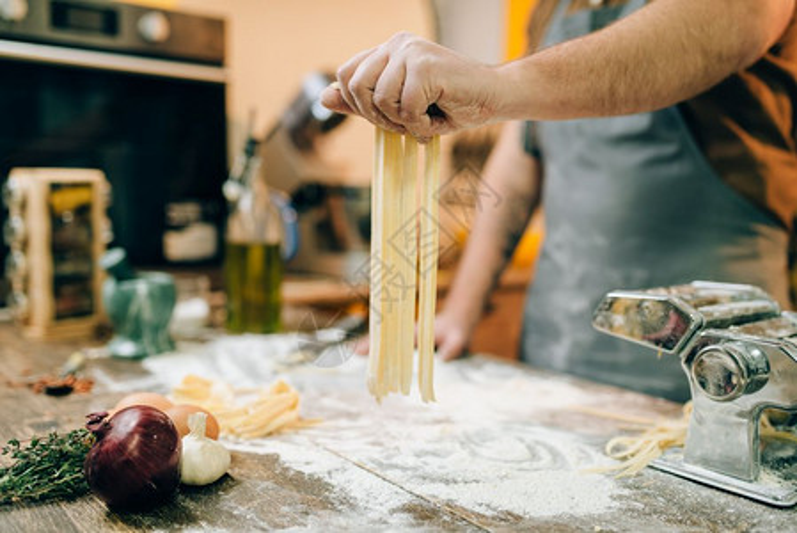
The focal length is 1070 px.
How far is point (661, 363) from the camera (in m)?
1.314
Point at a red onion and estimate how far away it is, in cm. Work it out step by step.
Location: (134, 457)
Edges: (132, 507), (135, 405)
Apparent size = √((135 − 132)² + (507 − 405)²) = 102 px
True size ≈ 8.0 cm
Depth = focal length × true size / apparent size = 1070 × 8.0 / 102 = 83.9 cm
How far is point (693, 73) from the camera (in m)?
1.033
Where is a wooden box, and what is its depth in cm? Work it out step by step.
Location: (57, 249)
Edges: (55, 338), (57, 169)
Apparent size = √((57 − 55)² + (338 − 169)²) = 169 px
True size ≈ 22.7 cm
Depth = focal length × true size / apparent size = 1070 × 22.7 / 169 = 143.7 cm
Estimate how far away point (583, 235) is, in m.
1.419
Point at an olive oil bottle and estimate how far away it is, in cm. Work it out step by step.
Location: (252, 249)
Edges: (249, 137), (258, 333)
Apparent size = √((258 − 249)² + (333 − 137)²) = 196 px
True size ≈ 27.1 cm
Depth = focal length × true size / apparent size = 1070 × 27.1 / 196 = 147.9 cm
